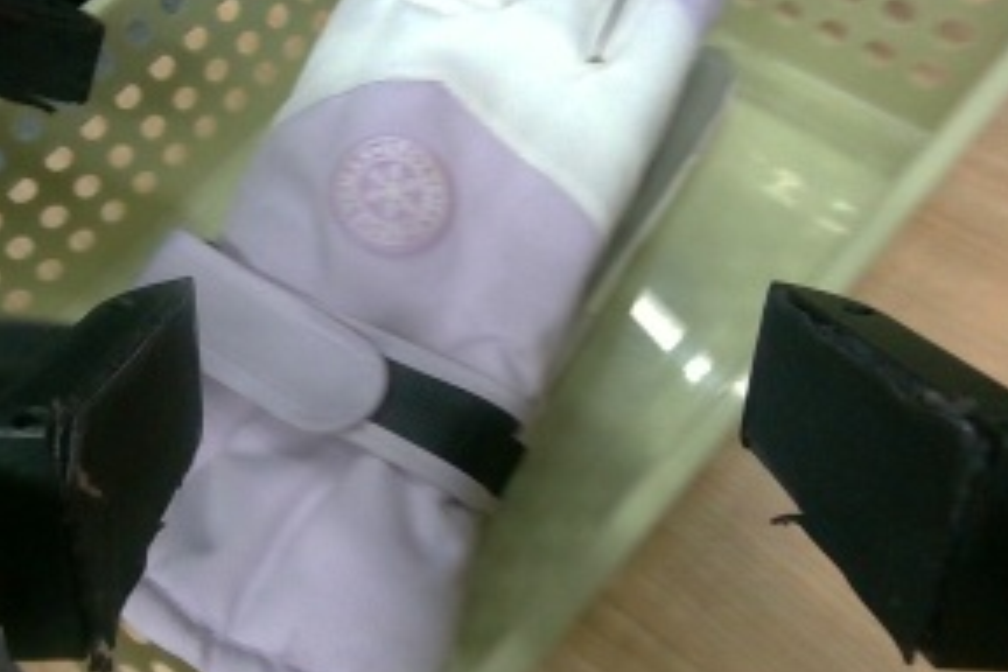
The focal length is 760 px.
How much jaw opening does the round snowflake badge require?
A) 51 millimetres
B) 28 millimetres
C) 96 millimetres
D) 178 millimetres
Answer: B
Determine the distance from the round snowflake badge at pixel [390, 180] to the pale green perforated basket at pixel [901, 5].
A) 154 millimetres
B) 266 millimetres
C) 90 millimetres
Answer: A
